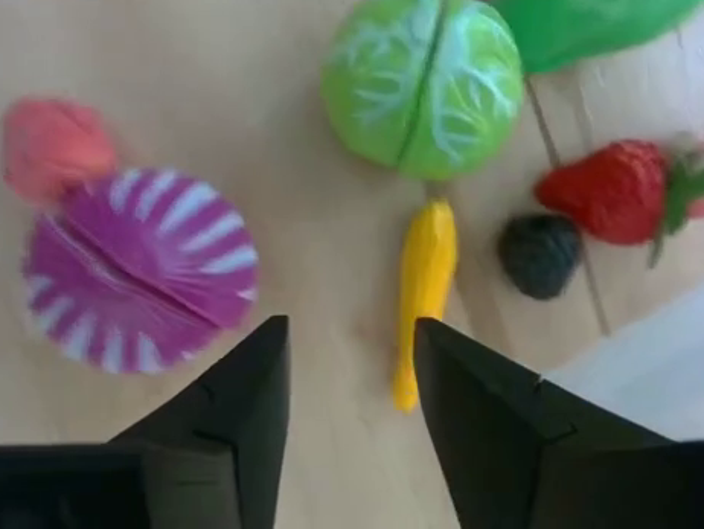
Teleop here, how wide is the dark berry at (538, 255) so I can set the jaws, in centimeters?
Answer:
The dark berry at (538, 255): about 2.4 centimeters.
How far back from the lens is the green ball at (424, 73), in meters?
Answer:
That's 0.114 meters.
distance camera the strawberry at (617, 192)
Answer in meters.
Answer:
Estimated at 0.143 meters.
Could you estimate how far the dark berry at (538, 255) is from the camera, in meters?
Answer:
Close to 0.149 meters.
